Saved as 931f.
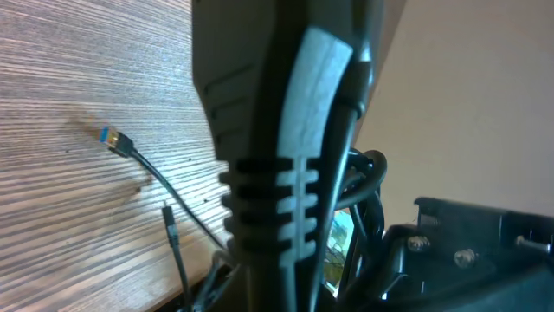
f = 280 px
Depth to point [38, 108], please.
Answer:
Depth: 174 millimeters.
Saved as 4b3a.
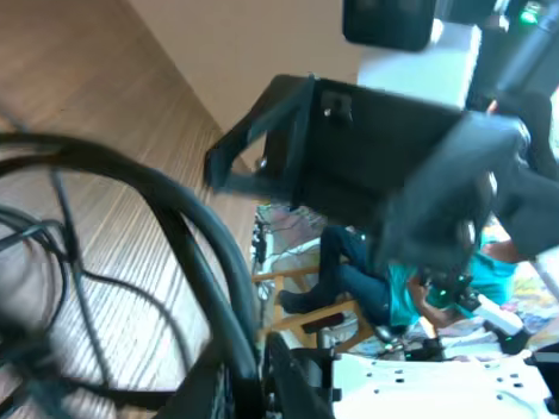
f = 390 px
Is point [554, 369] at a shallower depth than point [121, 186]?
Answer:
Yes.
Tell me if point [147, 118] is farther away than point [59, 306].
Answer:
Yes.
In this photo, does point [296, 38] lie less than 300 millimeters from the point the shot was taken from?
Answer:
No.
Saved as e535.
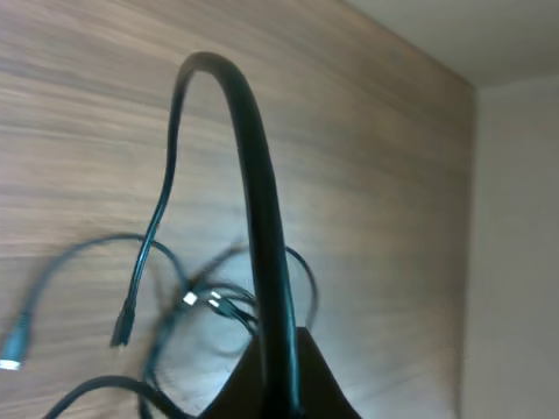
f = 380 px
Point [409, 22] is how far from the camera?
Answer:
The camera is 631 millimeters from point [409, 22].
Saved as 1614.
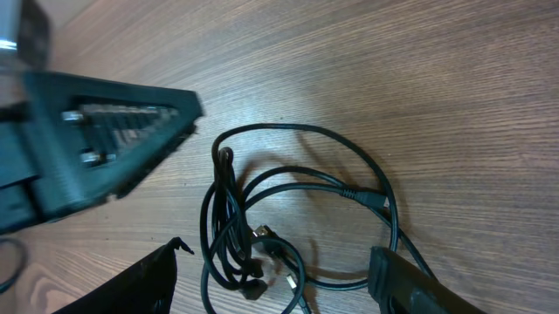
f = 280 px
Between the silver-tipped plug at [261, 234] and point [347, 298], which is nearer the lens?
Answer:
point [347, 298]
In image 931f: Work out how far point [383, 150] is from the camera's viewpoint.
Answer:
Estimated at 821 millimeters.
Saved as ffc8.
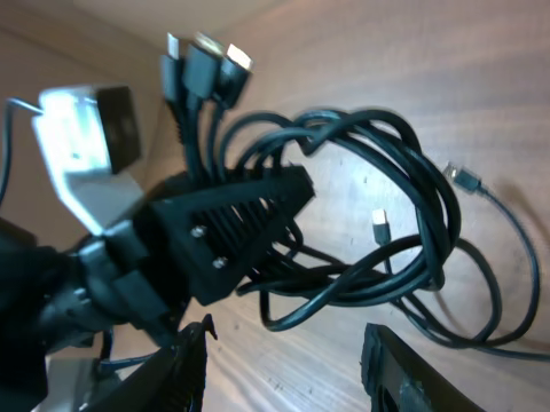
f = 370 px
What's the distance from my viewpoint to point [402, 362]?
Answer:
Looks like 70 millimeters.
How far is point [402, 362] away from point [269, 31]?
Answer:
That's roughly 681 millimeters.
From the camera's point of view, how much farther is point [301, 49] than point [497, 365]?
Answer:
277 millimeters more distance.
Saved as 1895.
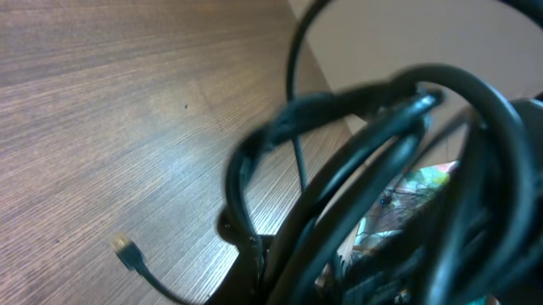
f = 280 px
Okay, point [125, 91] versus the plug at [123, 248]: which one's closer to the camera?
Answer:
The nearer one is the plug at [123, 248].
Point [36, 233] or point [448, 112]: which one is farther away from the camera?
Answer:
Point [448, 112] is further.
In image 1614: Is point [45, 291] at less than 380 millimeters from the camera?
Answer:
No.
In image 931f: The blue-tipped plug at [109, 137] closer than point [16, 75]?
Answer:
No.
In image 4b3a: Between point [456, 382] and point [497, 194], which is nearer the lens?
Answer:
It looks like point [497, 194] is nearer.
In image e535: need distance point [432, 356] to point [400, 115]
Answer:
That's roughly 497 millimeters.
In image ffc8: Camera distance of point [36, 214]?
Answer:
The depth is 826 millimeters.
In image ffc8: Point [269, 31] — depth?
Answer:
659 millimeters or so.
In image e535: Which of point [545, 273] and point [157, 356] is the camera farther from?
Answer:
It's point [545, 273].
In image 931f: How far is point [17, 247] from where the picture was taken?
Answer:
Approximately 195 millimeters.
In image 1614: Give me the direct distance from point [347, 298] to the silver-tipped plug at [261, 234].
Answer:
roughly 103 millimeters
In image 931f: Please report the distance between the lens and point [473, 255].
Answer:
It's roughly 124 millimeters from the lens.
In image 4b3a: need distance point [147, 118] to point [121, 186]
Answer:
Approximately 152 millimeters.
